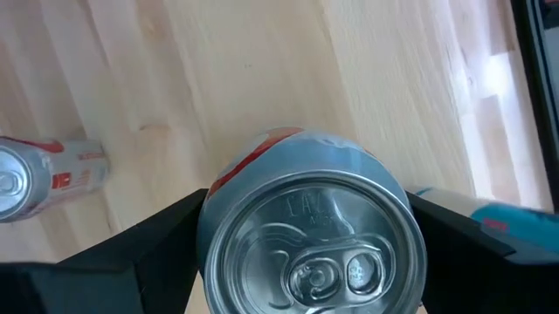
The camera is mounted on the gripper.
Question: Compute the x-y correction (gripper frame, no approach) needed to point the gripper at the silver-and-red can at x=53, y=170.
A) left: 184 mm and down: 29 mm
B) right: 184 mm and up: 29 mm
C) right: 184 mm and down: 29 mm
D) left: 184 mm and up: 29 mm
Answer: A

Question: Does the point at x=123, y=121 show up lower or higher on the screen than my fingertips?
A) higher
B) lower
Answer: A

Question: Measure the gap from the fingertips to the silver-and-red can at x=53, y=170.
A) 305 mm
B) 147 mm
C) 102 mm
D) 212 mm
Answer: D

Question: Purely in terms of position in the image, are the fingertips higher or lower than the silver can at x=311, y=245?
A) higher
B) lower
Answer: A

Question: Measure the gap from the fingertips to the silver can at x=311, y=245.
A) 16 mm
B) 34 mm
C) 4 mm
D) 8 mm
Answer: B

